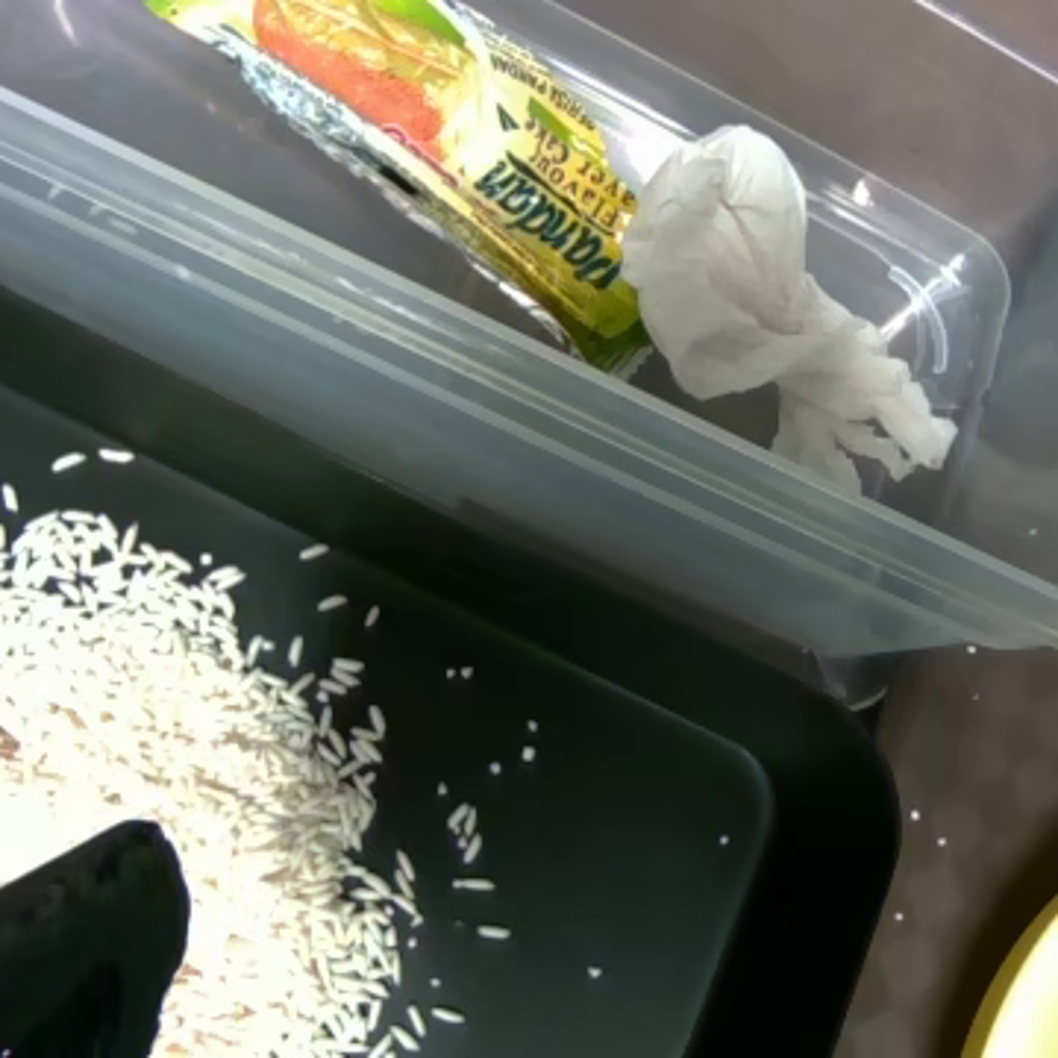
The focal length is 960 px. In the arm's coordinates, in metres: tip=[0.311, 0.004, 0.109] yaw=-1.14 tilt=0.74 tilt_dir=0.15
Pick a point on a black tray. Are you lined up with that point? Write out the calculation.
Black tray: pixel (700, 753)
Spot straight below the gripper: (474, 817)
Gap right in the picture ~ 0.051 m
Gap up in the picture ~ 0.014 m
Picture right, in the arm's axes = (cos(yaw), sin(yaw)) = (cos(-1.14), sin(-1.14)) = (0.418, -0.909)
Picture up, in the arm's axes = (-sin(yaw), cos(yaw)) = (0.909, 0.418)
Move = gap right * picture right + gap up * picture up = 0.051 * (0.418, -0.909) + 0.014 * (0.909, 0.418) = (0.034, -0.041) m
Goal = tip + move = (0.311, 0.004) + (0.034, -0.041) = (0.345, -0.037) m
Distance to move = sqrt(0.034**2 + (-0.041)**2) = 0.053 m
Lined up (within 0.02 m)? 0.053 >= 0.02, so no
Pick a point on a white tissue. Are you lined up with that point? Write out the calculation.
White tissue: pixel (745, 324)
Spot straight below the gripper: (474, 817)
Gap right in the picture ~ 0.045 m
Gap up in the picture ~ 0.097 m
Picture right, in the arm's axes = (cos(yaw), sin(yaw)) = (cos(-1.14), sin(-1.14)) = (0.418, -0.909)
Picture up, in the arm's axes = (-sin(yaw), cos(yaw)) = (0.909, 0.418)
Move = gap right * picture right + gap up * picture up = 0.045 * (0.418, -0.909) + 0.097 * (0.909, 0.418) = (0.107, 0.000) m
Goal = tip + move = (0.311, 0.004) + (0.107, 0.000) = (0.418, 0.004) m
Distance to move = sqrt(0.107**2 + 0.000**2) = 0.107 m
Lined up (within 0.02 m)? 0.107 >= 0.02, so no
